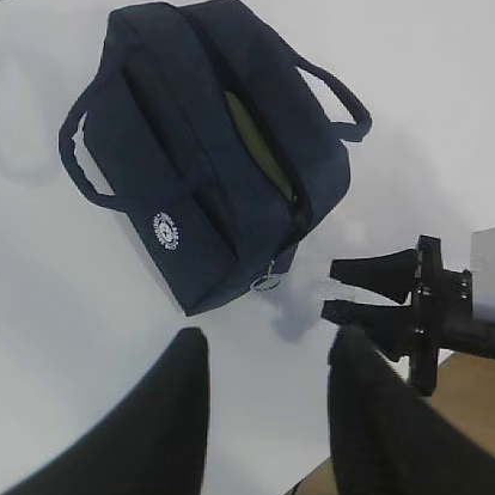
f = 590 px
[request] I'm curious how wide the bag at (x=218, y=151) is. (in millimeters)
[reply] roughly 215 mm
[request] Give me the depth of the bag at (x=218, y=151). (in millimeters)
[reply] 445 mm from the camera.
